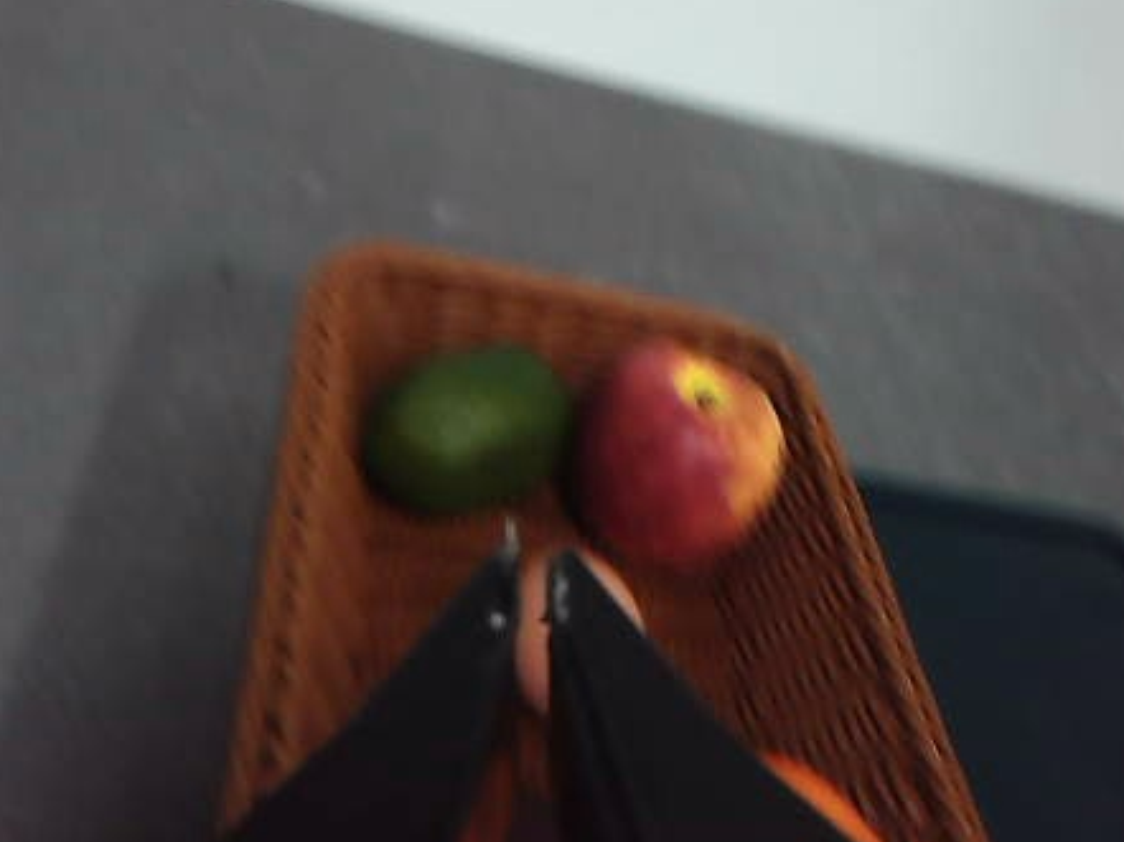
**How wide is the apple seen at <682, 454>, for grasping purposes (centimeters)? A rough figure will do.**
7 cm.

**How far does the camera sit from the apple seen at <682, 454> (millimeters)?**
376 mm.

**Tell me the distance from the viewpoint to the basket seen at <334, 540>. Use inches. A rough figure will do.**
13 in.

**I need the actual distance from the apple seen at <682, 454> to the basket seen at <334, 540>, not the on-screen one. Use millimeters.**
115 mm.

